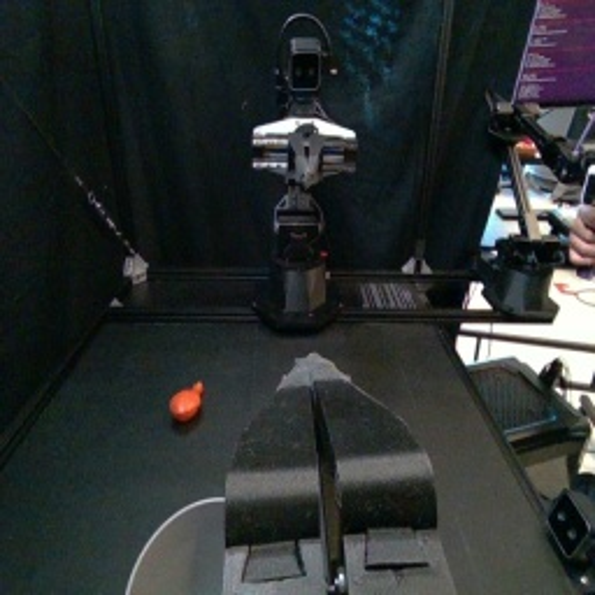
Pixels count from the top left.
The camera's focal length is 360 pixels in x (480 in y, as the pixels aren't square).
Query: What is the direct line distance between the surface at (266,389) and the surface at (300,212)?
Result: About 28.3 cm
Query: Roughly how much farther back than the surface at (266,389) is the surface at (300,212)?
Result: About 11.4 cm
Query: Let me know the depth of the surface at (314,261).
Result: About 79.0 cm
